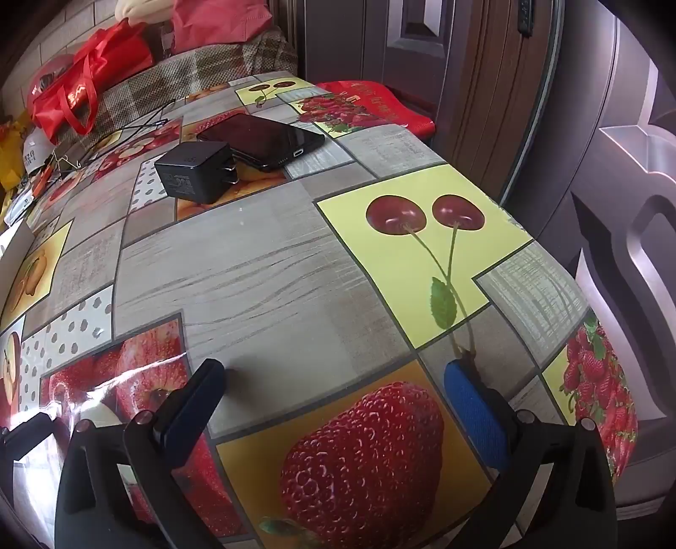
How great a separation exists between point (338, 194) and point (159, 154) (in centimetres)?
26.0

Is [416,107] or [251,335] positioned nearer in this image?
[251,335]

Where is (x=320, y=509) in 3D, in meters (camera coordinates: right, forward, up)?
(-0.006, 0.078, -0.092)

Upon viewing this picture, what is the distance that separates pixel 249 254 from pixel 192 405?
98 millimetres

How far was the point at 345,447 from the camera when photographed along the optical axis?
3.67 inches

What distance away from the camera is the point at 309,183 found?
19.2 centimetres

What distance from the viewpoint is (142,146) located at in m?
0.272

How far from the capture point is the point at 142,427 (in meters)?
0.056

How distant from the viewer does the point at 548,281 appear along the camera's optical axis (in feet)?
0.422

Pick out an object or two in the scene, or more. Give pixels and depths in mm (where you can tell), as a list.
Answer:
- black charger [197, 171]: 157 mm
- red cushion [376, 101]: 518 mm
- black phone [264, 138]: 226 mm
- red fabric bag [88, 80]
- brown checked cloth [190, 80]

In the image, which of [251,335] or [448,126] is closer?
[251,335]

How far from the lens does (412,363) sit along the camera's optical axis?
0.114m

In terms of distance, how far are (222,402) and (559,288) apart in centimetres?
20.7

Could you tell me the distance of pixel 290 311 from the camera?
0.130 m

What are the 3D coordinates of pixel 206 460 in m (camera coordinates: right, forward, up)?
(-0.057, 0.087, -0.078)

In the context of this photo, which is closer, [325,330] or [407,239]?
[325,330]

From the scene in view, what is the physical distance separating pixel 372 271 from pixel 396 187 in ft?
0.269

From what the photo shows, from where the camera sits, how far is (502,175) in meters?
0.265
